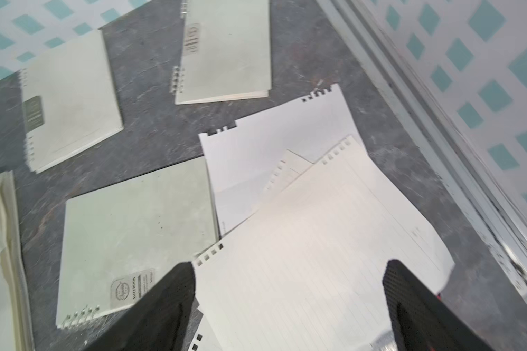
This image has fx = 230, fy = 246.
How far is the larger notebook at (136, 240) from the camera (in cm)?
25.3
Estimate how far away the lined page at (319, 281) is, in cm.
23.5
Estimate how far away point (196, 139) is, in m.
0.294
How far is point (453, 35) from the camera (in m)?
0.255
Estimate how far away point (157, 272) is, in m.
0.244
